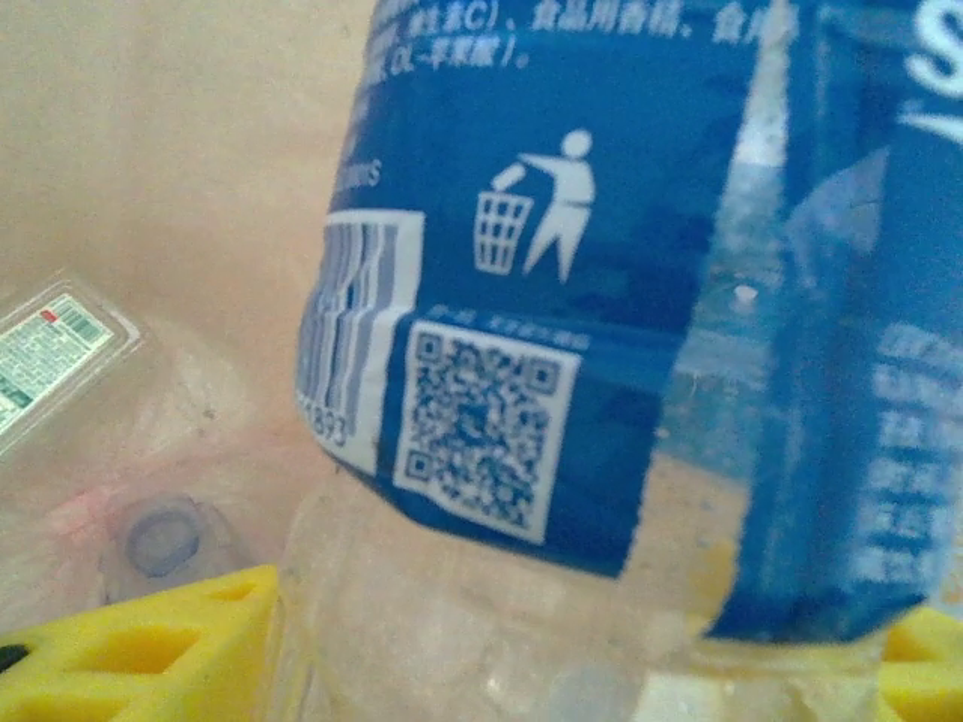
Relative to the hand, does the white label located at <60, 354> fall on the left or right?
Left
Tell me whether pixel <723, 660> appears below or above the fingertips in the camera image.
Below
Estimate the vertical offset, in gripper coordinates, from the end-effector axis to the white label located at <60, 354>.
Down by 4.1 centimetres
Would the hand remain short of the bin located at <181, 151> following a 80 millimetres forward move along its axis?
Yep
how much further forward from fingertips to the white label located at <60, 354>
16.7 centimetres
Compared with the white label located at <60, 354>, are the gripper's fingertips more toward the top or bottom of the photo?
Bottom
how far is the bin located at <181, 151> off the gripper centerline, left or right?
Left by 9.6 centimetres
